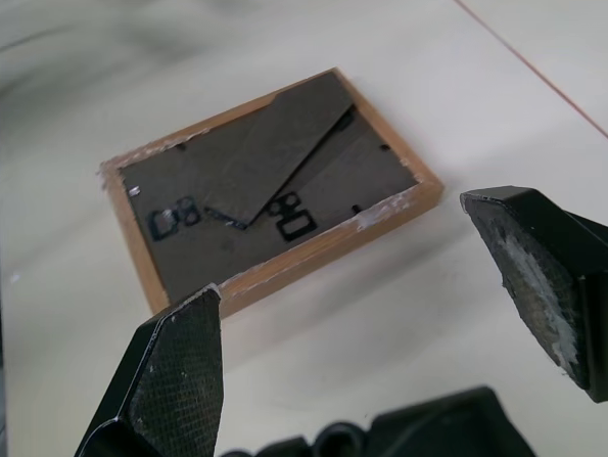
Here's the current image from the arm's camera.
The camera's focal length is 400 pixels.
What's the depth of pixel x=223, y=136 in this frame (cm)? Answer in a sentence. Pixel x=223, y=136 sits about 24.1 centimeters away.
I'm trying to tell which is farther from the camera, pixel x=353, y=322 or pixel x=524, y=318. Answer in a sentence. My answer is pixel x=353, y=322.
Need the farther of pixel x=216, y=310 and pixel x=7, y=276 from the camera. Answer in a sentence. That's pixel x=7, y=276.
